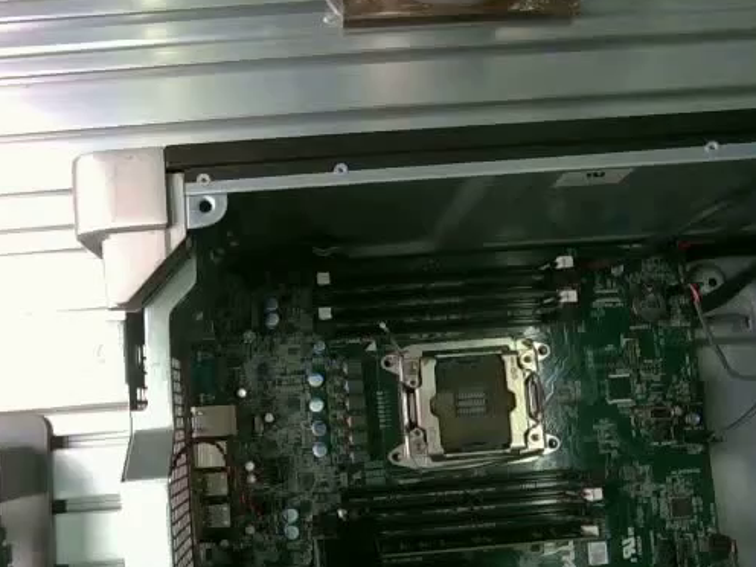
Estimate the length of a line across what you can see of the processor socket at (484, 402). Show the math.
True span: about 8.5 cm
Edges: (402, 409), (543, 397)
Apparent span = sqrt((543 - 402)^2 + (409 - 397)^2) = 142 px
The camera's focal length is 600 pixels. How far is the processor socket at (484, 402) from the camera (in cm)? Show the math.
Distance = focal length * true span / apparent span = 600 * 8.5 / 142 = 35.9 cm
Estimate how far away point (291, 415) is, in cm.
35.8
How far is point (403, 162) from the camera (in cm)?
21.8
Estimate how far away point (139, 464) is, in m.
0.213
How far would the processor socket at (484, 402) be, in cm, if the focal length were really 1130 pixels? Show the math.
Distance = focal length * true span / apparent span = 1130 * 8.5 / 142 = 67.6 cm
